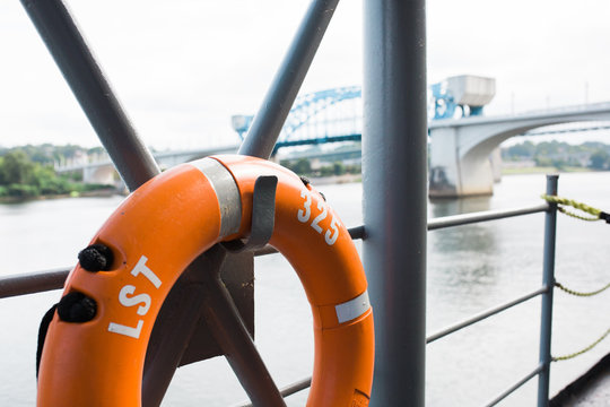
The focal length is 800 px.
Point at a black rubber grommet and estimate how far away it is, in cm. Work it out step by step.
Position in the image: (77, 308)
Edges: (58, 308), (96, 308)
Size in the image = 96 - 58 = 38 px
Real size ~ 4.8 cm
Depth = focal length * real size / size in the image = 800 * 4.8 / 38 = 101.1 cm
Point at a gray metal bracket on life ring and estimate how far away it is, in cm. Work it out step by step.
Position in the image: (259, 216)
Edges: (245, 250), (273, 175)
Size in the image = sqrt((273 - 245)**2 + (250 - 175)**2) = 80 px
Real size ~ 11.4 cm
Depth = focal length * real size / size in the image = 800 * 11.4 / 80 = 114.0 cm
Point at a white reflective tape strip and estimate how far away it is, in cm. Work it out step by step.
Position in the image: (223, 193)
Edges: (209, 158), (237, 231)
Size in the image = sqrt((237 - 209)**2 + (231 - 158)**2) = 78 px
Real size ~ 11.0 cm
Depth = focal length * real size / size in the image = 800 * 11.0 / 78 = 112.8 cm
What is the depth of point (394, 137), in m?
1.46
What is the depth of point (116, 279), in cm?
102.8
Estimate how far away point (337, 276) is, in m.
1.25
